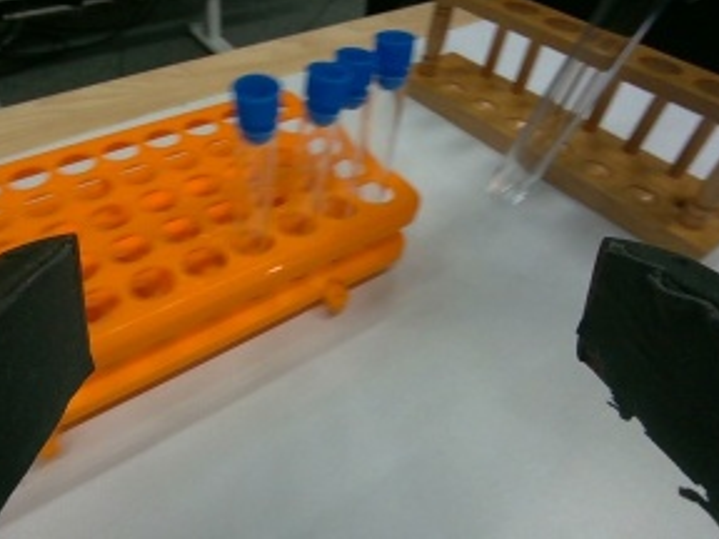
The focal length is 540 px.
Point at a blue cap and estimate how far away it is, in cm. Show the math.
Position in the image: (253, 88)
Endpoints: (255, 76), (255, 143)
Size in pixels = 143 - 76 = 67 px
Real size: about 2.2 cm
Distance from the camera = focal length * real size / size in pixels = 540 * 2.2 / 67 = 17.7 cm
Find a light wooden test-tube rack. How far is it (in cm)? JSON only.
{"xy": [680, 210], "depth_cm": 31.1}
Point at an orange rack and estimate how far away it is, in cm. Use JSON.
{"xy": [136, 188], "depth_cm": 25.0}
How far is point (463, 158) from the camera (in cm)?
36.6
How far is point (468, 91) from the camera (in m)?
0.401
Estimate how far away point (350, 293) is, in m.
0.274
